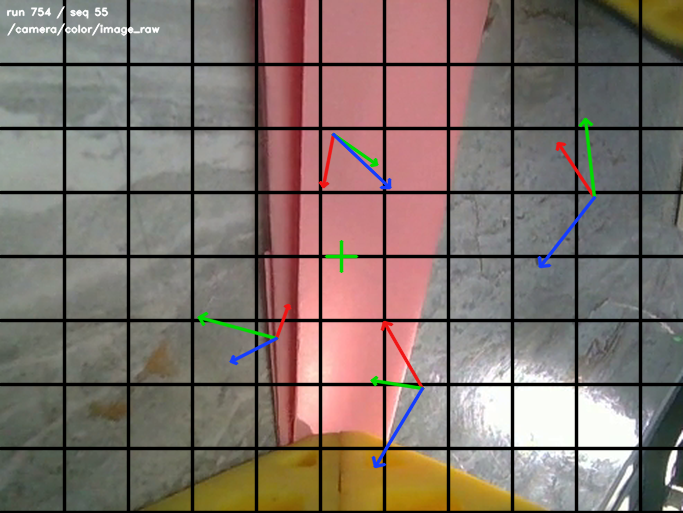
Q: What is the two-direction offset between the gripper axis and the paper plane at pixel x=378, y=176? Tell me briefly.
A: That's 0.7 cm right and 4.5 cm up.
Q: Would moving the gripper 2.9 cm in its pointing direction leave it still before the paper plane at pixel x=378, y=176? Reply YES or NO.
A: NO
